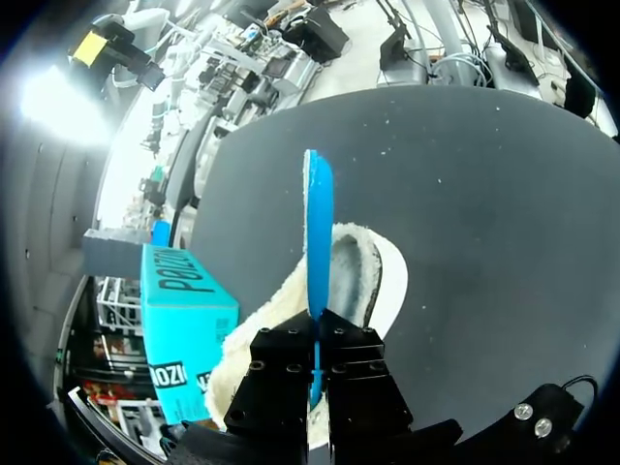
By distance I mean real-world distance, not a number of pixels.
A straight line from the point at column 171, row 294 to the point at column 171, row 150 would be 481.8 cm long.
Of the point at column 409, row 132 and the point at column 156, row 311, the camera is closer to the point at column 409, row 132.
From the lens, the point at column 171, row 150 is about 340.5 cm away.
The estimated depth of the point at column 171, row 294 from the camera is 24.1 cm.
The estimated depth of the point at column 197, row 373 from the camera is 24.3 cm.
Of the point at column 221, row 231 and the point at column 186, row 211, the one farther from the camera is the point at column 186, row 211.
